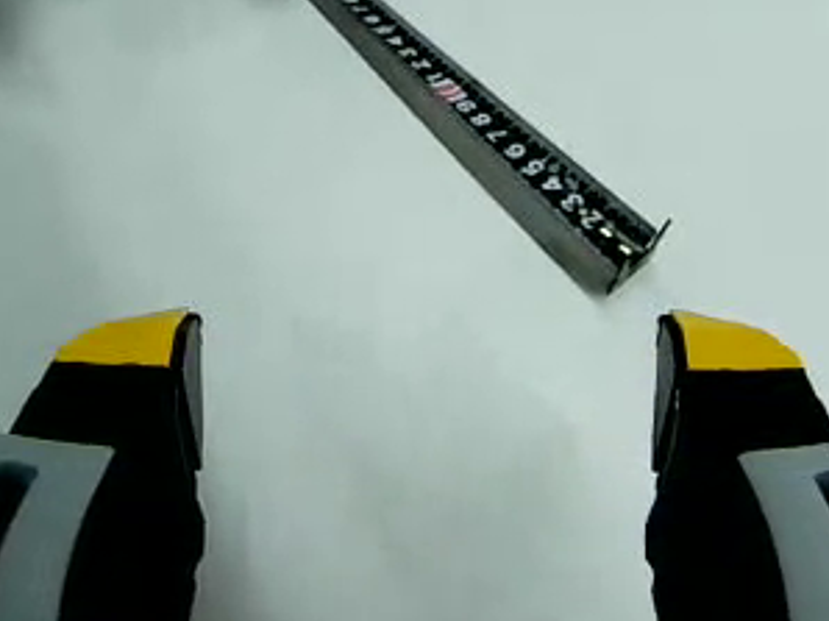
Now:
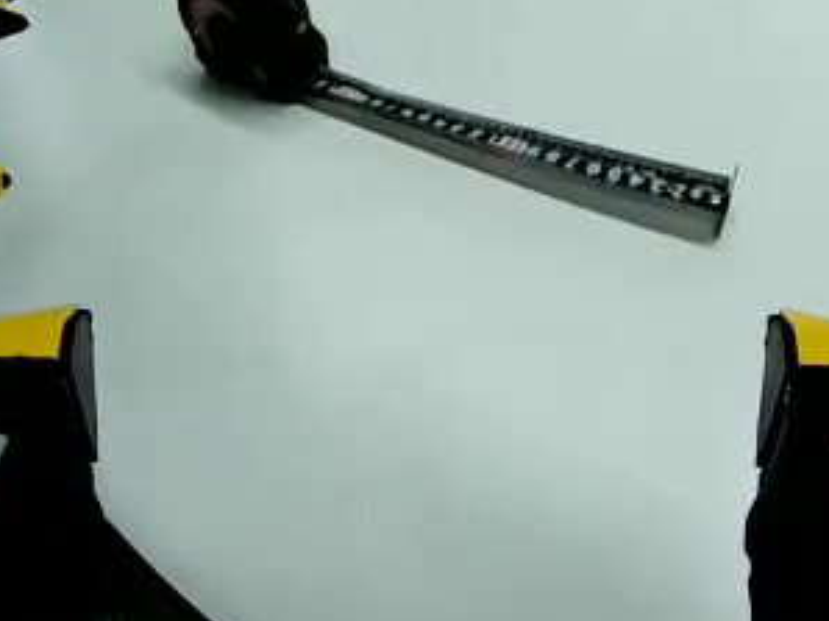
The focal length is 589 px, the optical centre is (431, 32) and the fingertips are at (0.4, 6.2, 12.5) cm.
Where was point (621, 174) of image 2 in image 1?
[541, 170]
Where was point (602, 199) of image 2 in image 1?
[510, 190]
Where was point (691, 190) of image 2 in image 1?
[604, 225]
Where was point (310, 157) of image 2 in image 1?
[267, 33]
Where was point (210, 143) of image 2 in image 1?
out of view
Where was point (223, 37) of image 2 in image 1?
out of view
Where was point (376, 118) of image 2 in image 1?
[347, 16]
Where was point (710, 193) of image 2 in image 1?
[623, 240]
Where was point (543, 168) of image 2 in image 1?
[466, 129]
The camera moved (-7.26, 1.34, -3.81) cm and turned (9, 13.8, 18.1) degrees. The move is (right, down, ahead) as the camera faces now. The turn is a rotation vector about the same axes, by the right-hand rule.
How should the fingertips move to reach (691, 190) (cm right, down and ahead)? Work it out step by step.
Same point in image 1: (604, 225)
Lens distortion: too large to triangulate
Depth by eye ≈ 22.4 cm
Right of the camera ≈ 10.9 cm
Down from the camera ≈ 6.6 cm
Offset = (right, down, depth) − fingertips = (10.9, 6.6, 22.4) − (0.4, 6.2, 12.5) = (10.5, 0.4, 9.9) cm
Between the fingers? no
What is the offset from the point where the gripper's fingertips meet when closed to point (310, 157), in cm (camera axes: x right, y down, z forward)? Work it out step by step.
Same point in image 1: (267, 33)
Lens distortion: small
Without the rotation = (267, 33) rotated by (-9, -13.8, -18.1) degrees = (122, 212)
Parallax in x = 122 − 310 = -188 px
Pixels from centre = 122 − 431 = -309 px
Depth = (focal length × move right − pixels from centre × move ahead) / parallax = (589 × (-7.26) − (-309) × (-3.81)) / (-188) = (-4276.14 − 1177.29) / (-188) = -5453.43 / (-188) = 29.0 cm
Right of the camera ≈ -6.2 cm
Down from the camera ≈ 6.3 cm
Offset = (right, down, depth) − fingertips = (-6.2, 6.3, 29.0) − (0.4, 6.2, 12.5) = (-6.6, 0.1, 16.5) cm
Between the fingers? no
